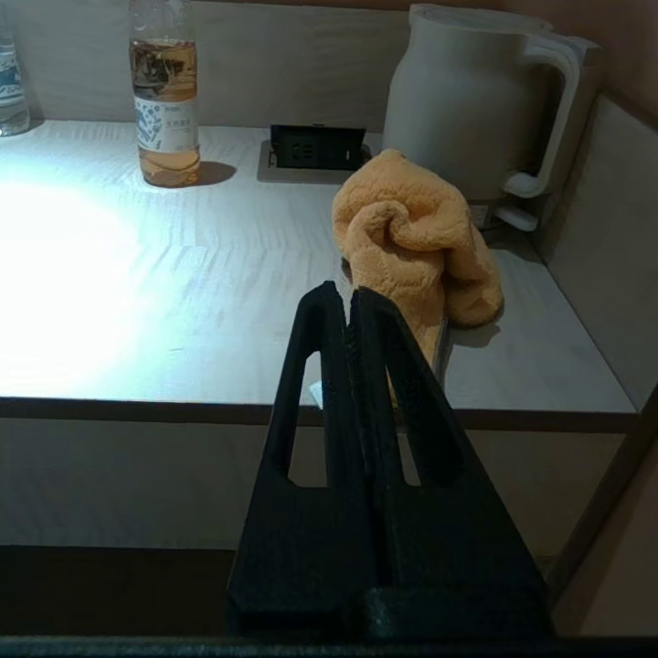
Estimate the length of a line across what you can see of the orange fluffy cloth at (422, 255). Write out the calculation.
Physical size ≈ 15.8 cm
Opposite edges: (349, 178), (487, 323)
Size in the image = √((487 - 349)² + (323 - 178)²) = 200 px
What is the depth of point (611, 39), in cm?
46.5
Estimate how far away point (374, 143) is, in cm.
75.7
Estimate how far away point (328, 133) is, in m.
0.696
